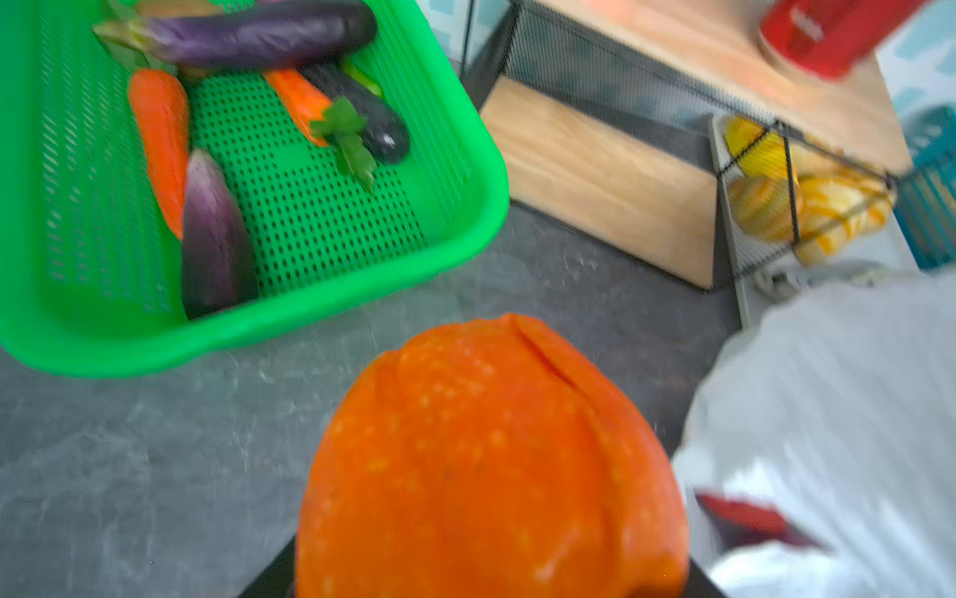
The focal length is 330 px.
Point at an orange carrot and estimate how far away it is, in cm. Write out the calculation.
Position in the image: (306, 102)
Opposite edges: (288, 113), (320, 92)
Apparent size = √((320 - 288)² + (113 - 92)²) = 38 px
Actual size ≈ 3.3 cm
Depth = focal length · actual size / apparent size = 330 · 3.3 / 38 = 28.7 cm
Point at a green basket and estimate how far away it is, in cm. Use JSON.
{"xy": [343, 243], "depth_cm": 28.7}
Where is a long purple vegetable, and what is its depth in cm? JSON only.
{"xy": [220, 285], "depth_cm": 21.7}
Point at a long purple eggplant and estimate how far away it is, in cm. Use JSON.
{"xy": [294, 32], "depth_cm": 28.3}
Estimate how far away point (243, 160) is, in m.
0.30
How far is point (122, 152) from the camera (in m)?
0.24
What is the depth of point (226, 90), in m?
0.32
